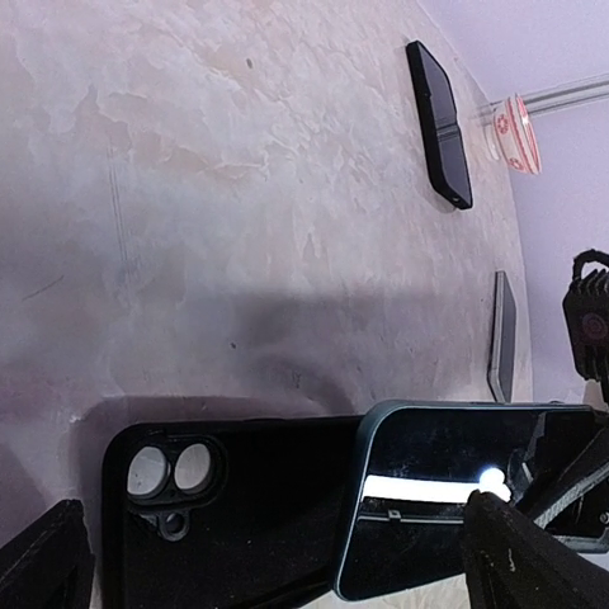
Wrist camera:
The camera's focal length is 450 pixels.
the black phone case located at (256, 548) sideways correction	0.6 centimetres left.
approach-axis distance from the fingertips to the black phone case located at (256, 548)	3.1 centimetres.
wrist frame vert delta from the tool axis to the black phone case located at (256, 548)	5.7 centimetres down.
